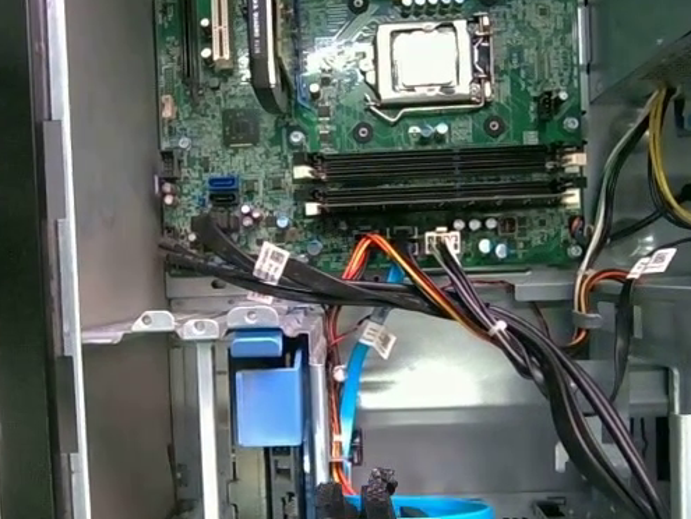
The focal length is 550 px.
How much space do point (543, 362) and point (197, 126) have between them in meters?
0.231

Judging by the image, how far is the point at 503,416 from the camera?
34.1cm

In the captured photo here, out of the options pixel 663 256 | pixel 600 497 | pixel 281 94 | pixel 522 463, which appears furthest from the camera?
pixel 522 463

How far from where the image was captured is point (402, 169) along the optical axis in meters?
0.317

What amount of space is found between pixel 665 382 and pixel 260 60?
0.288 m

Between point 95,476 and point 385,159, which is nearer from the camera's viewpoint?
point 95,476

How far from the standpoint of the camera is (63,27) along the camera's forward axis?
17.6cm

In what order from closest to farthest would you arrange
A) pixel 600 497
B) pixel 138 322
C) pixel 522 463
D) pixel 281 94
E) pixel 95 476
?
pixel 138 322 → pixel 95 476 → pixel 281 94 → pixel 600 497 → pixel 522 463

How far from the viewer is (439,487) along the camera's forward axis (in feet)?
1.114

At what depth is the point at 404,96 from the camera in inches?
12.75

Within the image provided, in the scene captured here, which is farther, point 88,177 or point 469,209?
point 469,209

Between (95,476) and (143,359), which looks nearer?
(95,476)

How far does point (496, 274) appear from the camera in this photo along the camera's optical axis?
0.332 m

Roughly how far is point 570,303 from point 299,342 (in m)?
0.202

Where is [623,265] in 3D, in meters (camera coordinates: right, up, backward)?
(0.161, -0.004, -0.328)

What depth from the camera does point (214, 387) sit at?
19.0 centimetres

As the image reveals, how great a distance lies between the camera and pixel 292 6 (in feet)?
0.992

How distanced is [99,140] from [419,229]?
0.568 feet

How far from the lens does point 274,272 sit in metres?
0.258

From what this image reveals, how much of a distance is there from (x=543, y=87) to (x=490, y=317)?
147 mm

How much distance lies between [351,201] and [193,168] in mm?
97

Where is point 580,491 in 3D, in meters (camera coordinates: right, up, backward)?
(0.144, -0.143, -0.336)

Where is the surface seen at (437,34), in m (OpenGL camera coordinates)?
(0.052, 0.129, -0.325)
